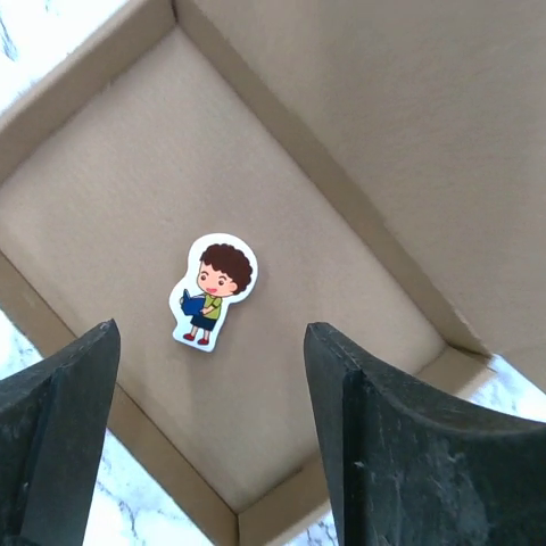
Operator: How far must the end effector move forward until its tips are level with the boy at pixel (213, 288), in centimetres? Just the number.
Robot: 3.5
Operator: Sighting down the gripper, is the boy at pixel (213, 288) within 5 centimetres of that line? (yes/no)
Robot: yes
